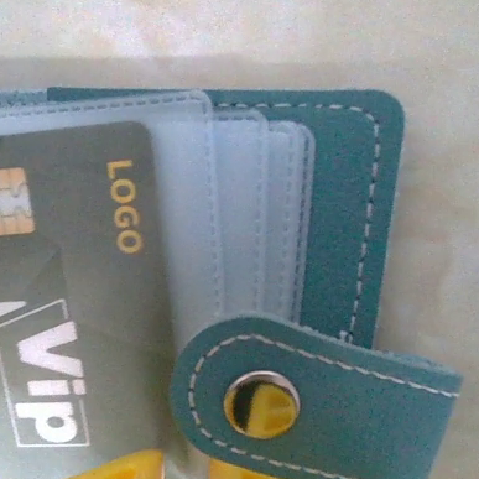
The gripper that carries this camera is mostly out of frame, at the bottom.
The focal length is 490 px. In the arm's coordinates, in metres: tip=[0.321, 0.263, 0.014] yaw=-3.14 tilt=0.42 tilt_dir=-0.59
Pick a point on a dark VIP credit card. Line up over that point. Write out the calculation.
Dark VIP credit card: at (40, 222)
Where the gripper would land: (194, 473)
Offset right in the picture ≈ -0.023 m
Offset up in the picture ≈ 0.048 m
Picture right, in the arm's axes = (cos(yaw), sin(yaw)) = (cos(-3.14), sin(-3.14)) = (-1.000, -0.002)
Picture up, in the arm's axes = (-sin(yaw), cos(yaw)) = (0.002, -1.000)
Move = offset right × picture right + offset up × picture up = -0.023 × (-1.000, -0.002) + 0.048 × (0.002, -1.000) = (0.023, -0.048) m
Target = tip + move = (0.321, 0.263) + (0.023, -0.048) = (0.344, 0.215) m
Length of the move = √(0.023² + (-0.048)²) = 0.053 m
Lined up before moving (within 0.02 m)? 0.053 ≥ 0.02, so no
